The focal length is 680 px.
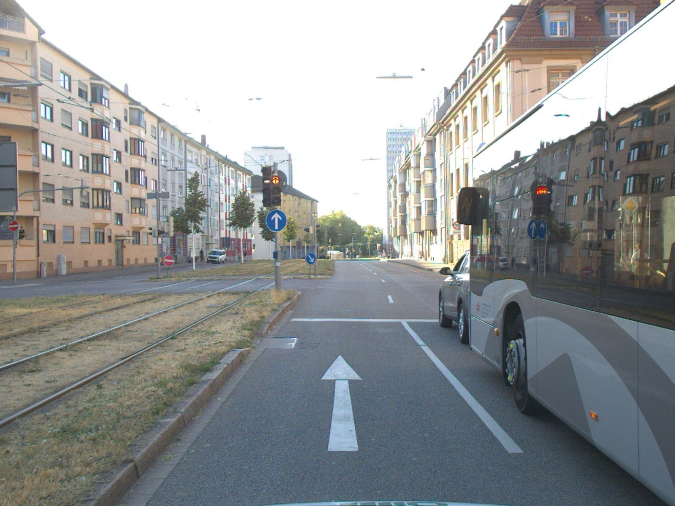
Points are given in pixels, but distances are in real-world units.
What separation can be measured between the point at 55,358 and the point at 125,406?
407 cm

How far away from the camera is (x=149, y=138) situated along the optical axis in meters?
73.3

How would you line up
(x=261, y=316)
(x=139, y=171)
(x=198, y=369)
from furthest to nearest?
(x=139, y=171)
(x=261, y=316)
(x=198, y=369)

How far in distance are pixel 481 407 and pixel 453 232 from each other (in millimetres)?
44816

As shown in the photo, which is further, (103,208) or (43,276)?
(103,208)

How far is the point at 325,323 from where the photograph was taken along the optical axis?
48.3 ft

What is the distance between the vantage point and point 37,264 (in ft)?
154

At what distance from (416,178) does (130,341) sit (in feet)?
212

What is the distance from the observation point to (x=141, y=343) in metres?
11.7

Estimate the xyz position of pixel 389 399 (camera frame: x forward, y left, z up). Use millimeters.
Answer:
(7290, -560, -1495)

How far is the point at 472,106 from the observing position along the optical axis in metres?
46.7

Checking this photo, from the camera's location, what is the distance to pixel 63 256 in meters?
50.6

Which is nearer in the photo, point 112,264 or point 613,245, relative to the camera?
point 613,245

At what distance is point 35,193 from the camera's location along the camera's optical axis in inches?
1551

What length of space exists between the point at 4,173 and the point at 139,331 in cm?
814

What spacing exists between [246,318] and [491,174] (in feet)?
26.2

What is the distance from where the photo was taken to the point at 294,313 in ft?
54.4

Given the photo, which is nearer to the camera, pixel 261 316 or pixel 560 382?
pixel 560 382

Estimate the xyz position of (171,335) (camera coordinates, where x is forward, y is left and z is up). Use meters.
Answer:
(12.49, 3.01, -1.43)

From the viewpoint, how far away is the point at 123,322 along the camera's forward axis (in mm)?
15200

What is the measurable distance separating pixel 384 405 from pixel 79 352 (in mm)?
5926

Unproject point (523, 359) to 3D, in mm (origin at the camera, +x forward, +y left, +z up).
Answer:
(6491, -1786, -971)

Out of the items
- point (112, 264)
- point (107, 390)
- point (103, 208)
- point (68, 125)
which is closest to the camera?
point (107, 390)
